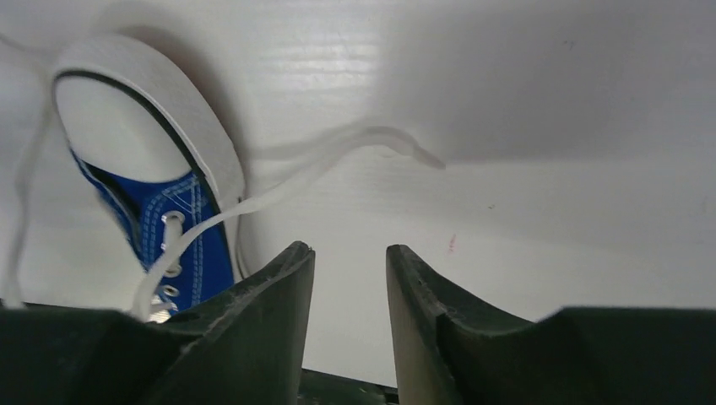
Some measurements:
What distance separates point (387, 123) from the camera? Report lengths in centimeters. Around 17.0 centimeters.
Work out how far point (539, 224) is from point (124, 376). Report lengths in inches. My estimate is 7.5 inches.
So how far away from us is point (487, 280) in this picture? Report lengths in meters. Looks like 0.223 meters.
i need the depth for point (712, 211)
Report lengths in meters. The camera is 0.157 meters from point (712, 211).
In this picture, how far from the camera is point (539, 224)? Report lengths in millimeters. 185 millimeters or so.
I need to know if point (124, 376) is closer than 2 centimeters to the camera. No.
